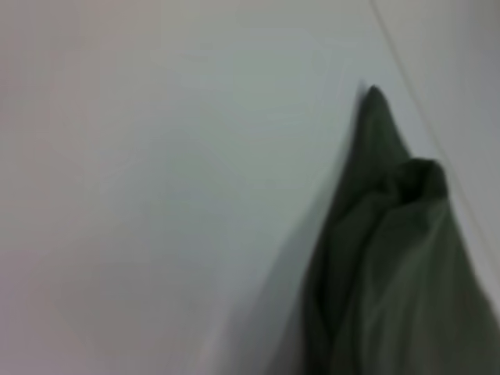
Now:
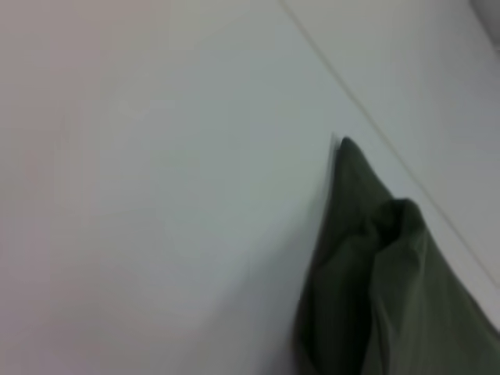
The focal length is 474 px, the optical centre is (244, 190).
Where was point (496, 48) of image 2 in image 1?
out of view
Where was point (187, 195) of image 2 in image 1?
[191, 51]
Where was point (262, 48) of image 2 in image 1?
out of view
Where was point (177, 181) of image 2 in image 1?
[181, 32]
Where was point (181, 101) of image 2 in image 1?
out of view
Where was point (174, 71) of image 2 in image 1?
out of view
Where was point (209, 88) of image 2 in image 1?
out of view
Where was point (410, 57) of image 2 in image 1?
out of view
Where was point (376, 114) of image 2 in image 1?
[403, 32]
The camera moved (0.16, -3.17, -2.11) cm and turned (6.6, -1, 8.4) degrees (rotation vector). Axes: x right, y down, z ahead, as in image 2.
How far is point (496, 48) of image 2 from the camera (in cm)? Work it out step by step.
Same point in image 1: out of view, so can't triangulate
Estimated depth: about 86.7 cm
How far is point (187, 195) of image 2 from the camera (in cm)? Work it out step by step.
Same point in image 1: (191, 51)
Lens distortion: small
Without the rotation = (191, 51) rotated by (-6.6, 1, -8.4) degrees = (185, 117)
Shift in y = 117 - 195 = -78 px
Pixels from centre = 117 - 190 = -73 px
Depth = (focal length * move down - pixels from centre * move ahead) / shift = (474 * (-3.17) - (-73) * (-2.11)) / (-78) = (-1502.58 - 154.03) / (-78) = -1656.61 / (-78) = 21.2 cm
